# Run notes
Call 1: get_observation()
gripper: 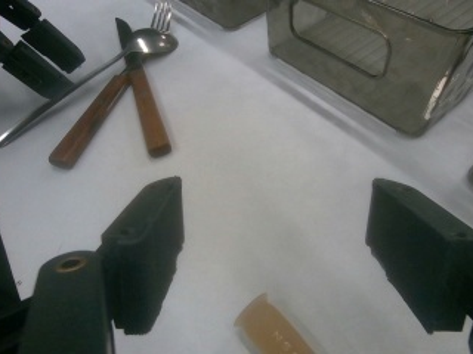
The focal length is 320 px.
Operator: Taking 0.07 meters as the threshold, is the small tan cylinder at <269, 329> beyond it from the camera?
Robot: Yep
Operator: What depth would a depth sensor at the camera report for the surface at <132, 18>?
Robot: 0.352 meters
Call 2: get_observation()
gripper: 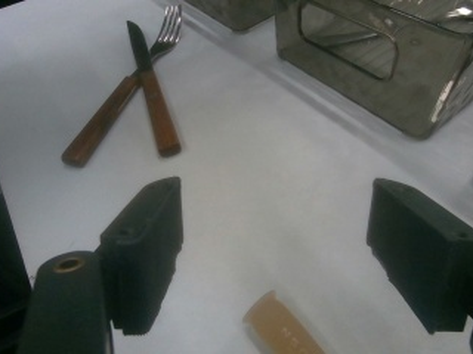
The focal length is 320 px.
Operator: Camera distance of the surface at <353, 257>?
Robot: 0.172 meters
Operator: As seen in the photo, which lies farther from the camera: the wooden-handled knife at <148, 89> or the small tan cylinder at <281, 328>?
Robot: The wooden-handled knife
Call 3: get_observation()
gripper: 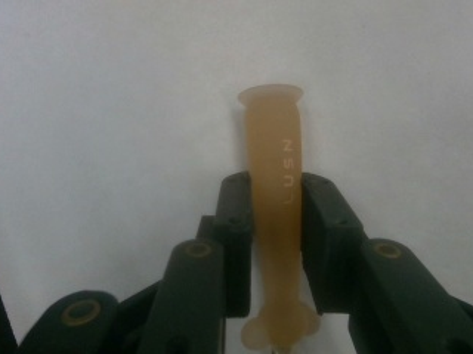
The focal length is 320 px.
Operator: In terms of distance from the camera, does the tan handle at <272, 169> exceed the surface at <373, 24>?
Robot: Nope
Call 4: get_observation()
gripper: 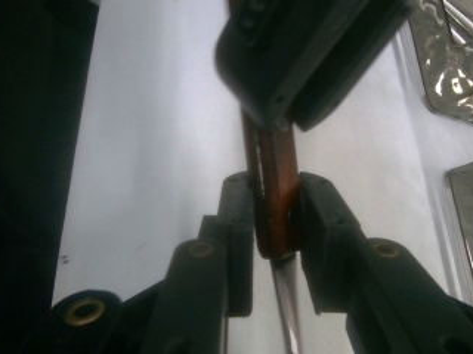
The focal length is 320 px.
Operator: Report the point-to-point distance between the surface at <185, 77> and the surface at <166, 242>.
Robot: 0.082 meters
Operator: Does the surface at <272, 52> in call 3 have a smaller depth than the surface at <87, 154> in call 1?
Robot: Yep
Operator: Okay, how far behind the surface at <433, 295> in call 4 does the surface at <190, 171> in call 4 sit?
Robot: 0.095 meters
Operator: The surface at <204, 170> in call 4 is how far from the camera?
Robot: 0.151 meters
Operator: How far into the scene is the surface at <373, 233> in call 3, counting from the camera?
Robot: 0.110 meters
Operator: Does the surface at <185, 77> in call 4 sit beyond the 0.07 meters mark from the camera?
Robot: Yep
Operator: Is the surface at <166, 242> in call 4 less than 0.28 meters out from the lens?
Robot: Yep
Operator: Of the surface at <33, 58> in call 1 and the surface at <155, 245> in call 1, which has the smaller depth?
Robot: The surface at <155, 245> in call 1
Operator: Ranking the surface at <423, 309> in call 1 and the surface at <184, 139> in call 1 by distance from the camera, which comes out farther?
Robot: The surface at <184, 139> in call 1
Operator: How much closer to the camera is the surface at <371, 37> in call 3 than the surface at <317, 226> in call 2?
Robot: 0.070 meters
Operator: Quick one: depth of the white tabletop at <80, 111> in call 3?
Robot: 0.116 meters
